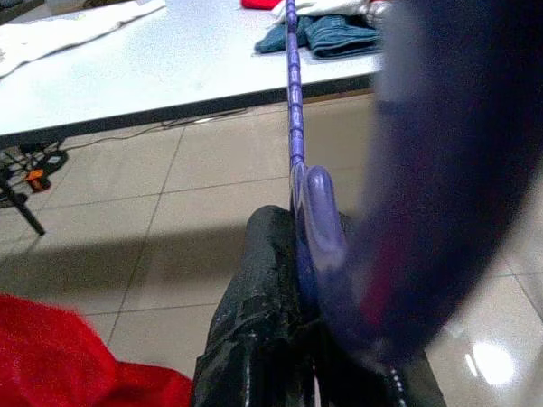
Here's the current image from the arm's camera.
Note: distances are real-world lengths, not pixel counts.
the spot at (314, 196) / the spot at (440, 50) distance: 3 cm.
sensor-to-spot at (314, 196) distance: 7 cm.
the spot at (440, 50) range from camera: 5 cm.
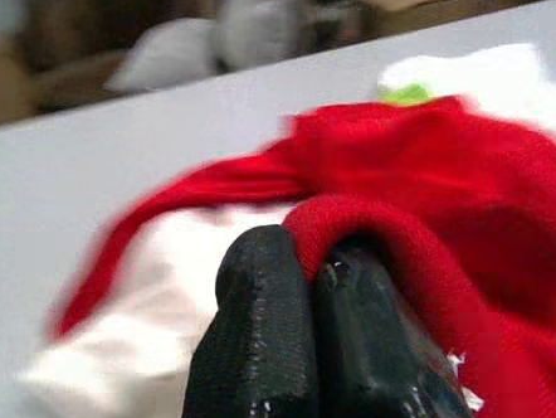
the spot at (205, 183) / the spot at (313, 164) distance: 7 cm.
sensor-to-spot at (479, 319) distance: 9 cm.
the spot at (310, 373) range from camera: 6 cm.
